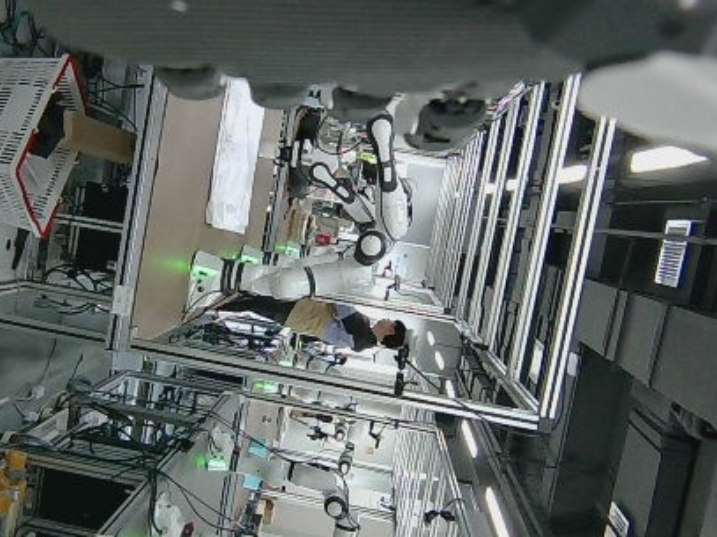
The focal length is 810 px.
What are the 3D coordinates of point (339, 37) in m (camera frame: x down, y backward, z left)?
(-0.029, -0.102, 0.003)

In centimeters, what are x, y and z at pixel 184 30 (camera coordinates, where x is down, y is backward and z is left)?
(-3.1, -10.4, 2.2)

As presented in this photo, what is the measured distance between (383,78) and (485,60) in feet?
0.046

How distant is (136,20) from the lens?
0.103 metres

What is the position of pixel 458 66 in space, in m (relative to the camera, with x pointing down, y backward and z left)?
(-0.026, -0.108, -0.013)

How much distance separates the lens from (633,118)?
10.8 centimetres

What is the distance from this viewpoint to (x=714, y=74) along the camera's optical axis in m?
0.099

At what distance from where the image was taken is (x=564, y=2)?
0.087 meters

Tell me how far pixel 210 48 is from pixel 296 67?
1.2 centimetres

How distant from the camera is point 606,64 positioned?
0.323 feet

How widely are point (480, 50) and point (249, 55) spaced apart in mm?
30

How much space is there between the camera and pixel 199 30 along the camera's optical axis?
10.3 cm

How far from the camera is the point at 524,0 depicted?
0.091m

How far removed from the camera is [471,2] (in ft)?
0.313

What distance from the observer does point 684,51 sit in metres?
0.094
